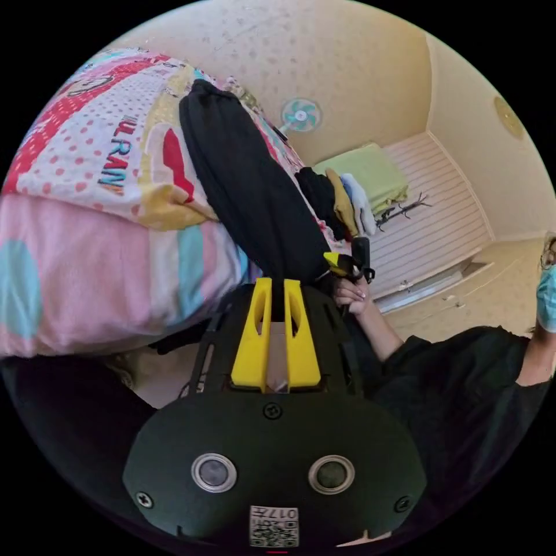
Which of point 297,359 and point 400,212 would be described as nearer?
point 297,359

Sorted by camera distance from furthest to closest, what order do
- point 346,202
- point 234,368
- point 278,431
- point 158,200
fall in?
point 346,202
point 158,200
point 234,368
point 278,431

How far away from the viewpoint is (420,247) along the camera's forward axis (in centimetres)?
164.9

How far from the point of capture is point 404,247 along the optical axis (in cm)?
175.9

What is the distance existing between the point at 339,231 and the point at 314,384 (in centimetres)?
80.8

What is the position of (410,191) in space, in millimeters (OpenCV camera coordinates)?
(1780, -1285, 1601)

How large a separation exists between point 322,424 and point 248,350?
46mm

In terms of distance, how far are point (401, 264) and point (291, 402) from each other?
237.5cm

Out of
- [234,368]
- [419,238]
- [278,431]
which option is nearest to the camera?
[278,431]

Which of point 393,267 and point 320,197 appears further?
point 393,267

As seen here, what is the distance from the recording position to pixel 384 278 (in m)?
1.916

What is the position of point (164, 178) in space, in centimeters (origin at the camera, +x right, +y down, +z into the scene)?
(-11.4, -10.4, 11.5)

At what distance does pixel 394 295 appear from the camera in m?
1.647

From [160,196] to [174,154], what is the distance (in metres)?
0.086

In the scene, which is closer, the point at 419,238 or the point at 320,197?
the point at 320,197

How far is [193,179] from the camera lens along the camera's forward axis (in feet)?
0.493

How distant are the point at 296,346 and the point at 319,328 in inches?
0.68

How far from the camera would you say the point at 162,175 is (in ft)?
0.370

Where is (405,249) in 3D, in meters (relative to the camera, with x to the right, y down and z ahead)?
(1.632, -0.460, 1.758)

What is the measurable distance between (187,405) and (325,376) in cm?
5.7

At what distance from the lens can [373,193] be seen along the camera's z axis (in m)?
1.646

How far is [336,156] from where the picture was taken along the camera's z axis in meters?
1.691

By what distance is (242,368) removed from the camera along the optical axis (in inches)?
2.58
